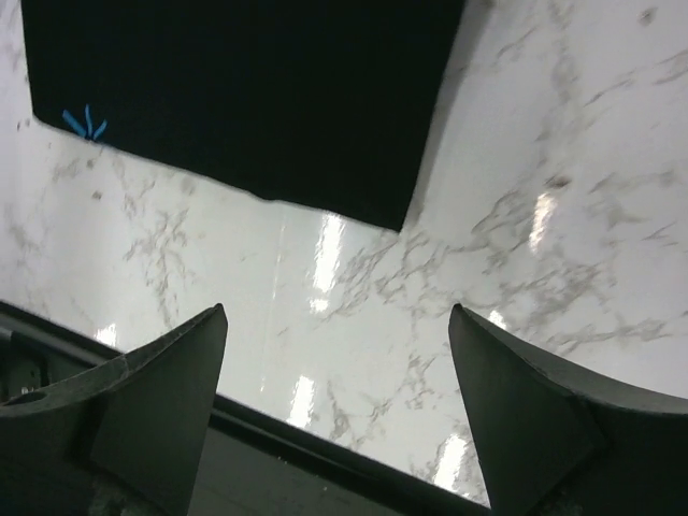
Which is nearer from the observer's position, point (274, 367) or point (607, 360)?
point (607, 360)

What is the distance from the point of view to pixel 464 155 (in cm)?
24.1

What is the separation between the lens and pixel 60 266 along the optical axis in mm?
381

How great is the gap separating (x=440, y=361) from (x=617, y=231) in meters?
0.130

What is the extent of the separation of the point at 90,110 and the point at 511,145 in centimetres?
29.6

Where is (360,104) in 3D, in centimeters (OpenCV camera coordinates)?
(1.1, -9.0, 24.6)

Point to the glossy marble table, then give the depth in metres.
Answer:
(323, 247), 0.287 metres

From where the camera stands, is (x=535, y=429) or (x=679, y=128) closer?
(x=535, y=429)

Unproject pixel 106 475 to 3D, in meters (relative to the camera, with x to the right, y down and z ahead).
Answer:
(-0.042, 0.039, 0.074)

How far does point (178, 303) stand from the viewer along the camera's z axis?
34.4 centimetres

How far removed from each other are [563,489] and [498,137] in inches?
7.80

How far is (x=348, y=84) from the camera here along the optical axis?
245 mm

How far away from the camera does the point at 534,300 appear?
249 mm

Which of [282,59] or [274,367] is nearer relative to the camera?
[282,59]

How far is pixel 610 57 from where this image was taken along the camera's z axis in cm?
20.6

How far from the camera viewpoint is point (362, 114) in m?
0.247

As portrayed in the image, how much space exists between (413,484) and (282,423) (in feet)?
0.368

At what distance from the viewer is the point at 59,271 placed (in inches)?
15.10
